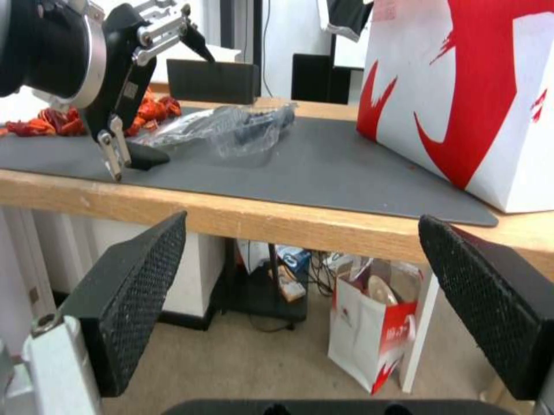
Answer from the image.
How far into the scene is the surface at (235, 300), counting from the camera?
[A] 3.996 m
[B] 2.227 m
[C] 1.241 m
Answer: C
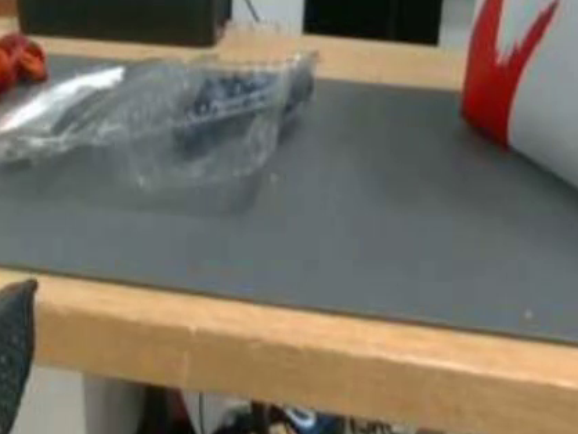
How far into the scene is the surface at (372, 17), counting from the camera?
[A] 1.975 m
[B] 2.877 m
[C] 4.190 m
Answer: B
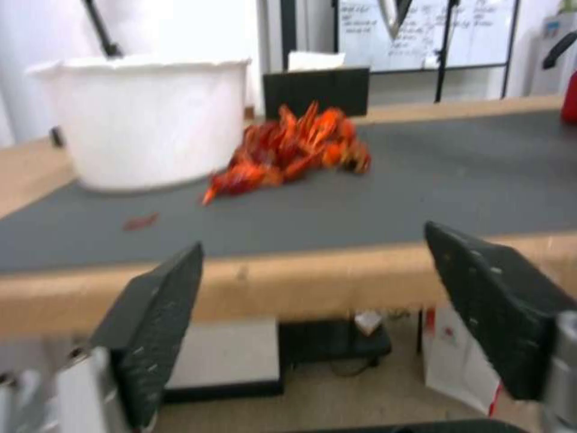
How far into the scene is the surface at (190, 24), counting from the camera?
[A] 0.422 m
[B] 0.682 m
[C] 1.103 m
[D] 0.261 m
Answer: B
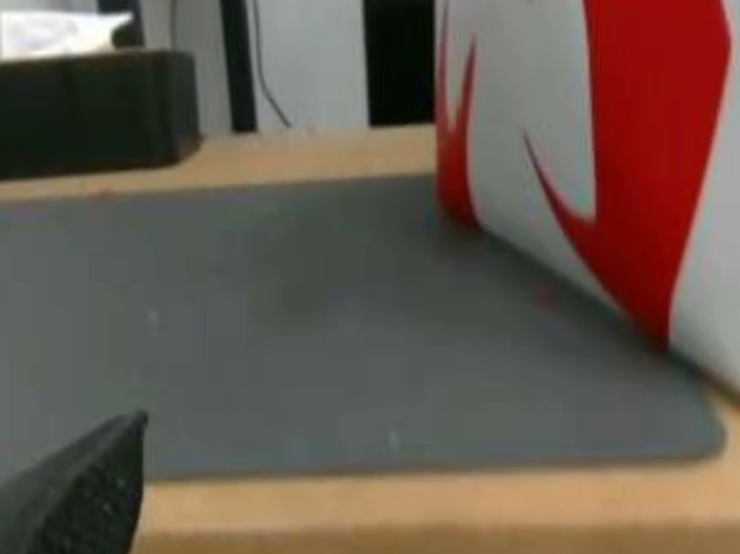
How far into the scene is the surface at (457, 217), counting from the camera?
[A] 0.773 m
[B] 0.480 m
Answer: B
